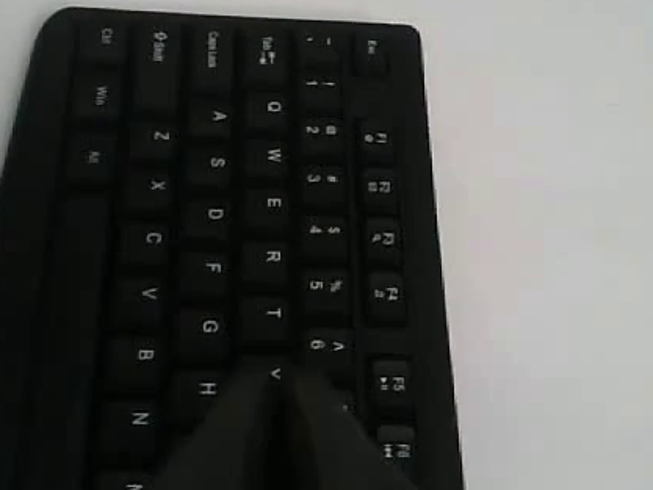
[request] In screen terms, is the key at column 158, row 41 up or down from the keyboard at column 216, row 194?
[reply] Up
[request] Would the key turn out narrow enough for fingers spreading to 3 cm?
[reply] Yes
